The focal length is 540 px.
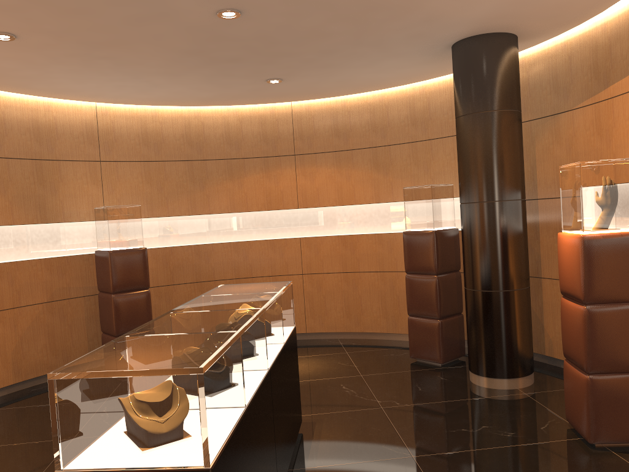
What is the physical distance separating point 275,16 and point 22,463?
395cm

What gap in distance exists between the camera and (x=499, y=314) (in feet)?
16.7

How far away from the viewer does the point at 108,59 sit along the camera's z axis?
16.5 feet

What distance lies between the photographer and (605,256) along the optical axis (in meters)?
3.71

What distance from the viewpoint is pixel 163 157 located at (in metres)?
7.28

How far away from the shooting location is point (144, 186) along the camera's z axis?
717 cm

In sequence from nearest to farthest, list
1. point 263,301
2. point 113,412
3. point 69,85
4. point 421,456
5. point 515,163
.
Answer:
point 113,412, point 263,301, point 421,456, point 515,163, point 69,85

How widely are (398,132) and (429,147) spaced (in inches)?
18.6

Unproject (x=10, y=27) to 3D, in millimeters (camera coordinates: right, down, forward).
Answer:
(-2293, -1574, 4113)

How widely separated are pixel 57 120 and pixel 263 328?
15.6ft

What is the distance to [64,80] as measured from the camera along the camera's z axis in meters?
5.65

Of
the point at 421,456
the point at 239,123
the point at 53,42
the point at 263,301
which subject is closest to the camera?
the point at 263,301

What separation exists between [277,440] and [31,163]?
15.4 ft

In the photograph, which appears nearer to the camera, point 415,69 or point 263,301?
point 263,301

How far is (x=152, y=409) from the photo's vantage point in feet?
6.59

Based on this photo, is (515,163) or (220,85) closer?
(515,163)

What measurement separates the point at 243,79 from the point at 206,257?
2575 millimetres

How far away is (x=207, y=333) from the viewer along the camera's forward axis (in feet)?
8.49

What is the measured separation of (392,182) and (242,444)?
5142 mm

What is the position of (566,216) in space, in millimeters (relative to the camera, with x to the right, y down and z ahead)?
(1873, -144, 4046)

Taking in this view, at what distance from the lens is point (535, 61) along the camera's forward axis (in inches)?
221

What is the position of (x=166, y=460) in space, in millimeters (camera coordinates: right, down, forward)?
(-548, 830, 2014)

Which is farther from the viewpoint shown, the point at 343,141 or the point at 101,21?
the point at 343,141
